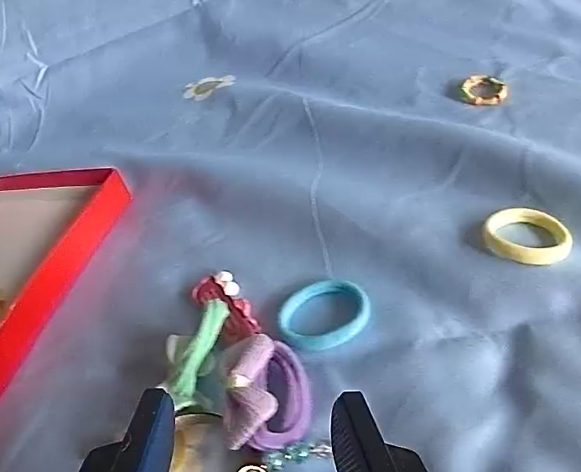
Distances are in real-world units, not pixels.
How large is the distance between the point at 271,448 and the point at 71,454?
0.10 m

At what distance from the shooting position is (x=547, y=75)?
1.006 feet

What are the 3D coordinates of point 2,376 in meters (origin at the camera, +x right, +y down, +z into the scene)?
(-0.159, 0.077, 0.248)

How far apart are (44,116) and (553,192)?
0.48 metres

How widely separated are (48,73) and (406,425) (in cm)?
50.1

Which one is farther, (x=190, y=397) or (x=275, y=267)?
(x=275, y=267)

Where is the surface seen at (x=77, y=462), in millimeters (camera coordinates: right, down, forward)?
(-95, 101, 202)

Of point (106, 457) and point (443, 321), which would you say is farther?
point (443, 321)

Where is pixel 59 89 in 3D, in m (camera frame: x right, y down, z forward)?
(-0.239, -0.158, 0.490)

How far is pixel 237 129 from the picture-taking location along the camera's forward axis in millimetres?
351

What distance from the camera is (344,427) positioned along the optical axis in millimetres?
105

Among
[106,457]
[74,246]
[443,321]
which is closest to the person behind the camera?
[106,457]

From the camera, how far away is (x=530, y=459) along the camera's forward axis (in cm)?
14.8

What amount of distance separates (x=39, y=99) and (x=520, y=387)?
20.46 inches

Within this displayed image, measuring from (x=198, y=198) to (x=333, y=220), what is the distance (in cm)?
9.6

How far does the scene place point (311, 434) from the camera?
183mm

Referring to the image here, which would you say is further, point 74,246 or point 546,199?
point 74,246

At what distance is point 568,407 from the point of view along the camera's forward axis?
157 mm

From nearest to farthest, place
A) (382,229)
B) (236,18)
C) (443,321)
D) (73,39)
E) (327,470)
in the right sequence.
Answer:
(327,470) < (443,321) < (382,229) < (236,18) < (73,39)

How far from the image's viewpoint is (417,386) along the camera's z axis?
0.18 meters

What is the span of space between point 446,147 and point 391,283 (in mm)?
86

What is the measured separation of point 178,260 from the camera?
11.07 inches

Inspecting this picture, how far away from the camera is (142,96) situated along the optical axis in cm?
44.5
